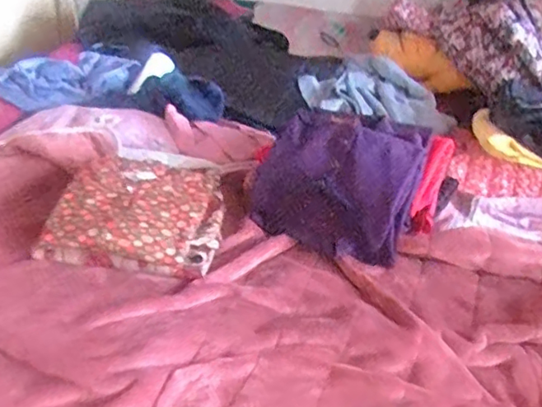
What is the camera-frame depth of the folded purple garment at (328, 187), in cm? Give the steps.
Opposite edges: (255, 169), (411, 205)
Real size parallel to the image plane ≈ 28.5 cm
Apparent size = √((411 - 255)² + (205 - 169)²) = 160 px
Focal length ≈ 570 px
Depth = focal length · real size / apparent size = 570 · 28.5 / 160 = 101.5 cm
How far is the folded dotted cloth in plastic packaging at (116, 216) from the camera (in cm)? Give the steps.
Opposite edges: (46, 220), (220, 242)
Real size parallel to the image plane ≈ 30.0 cm
Apparent size = √((220 - 46)² + (242 - 220)²) = 175 px
Depth = focal length · real size / apparent size = 570 · 30.0 / 175 = 97.7 cm
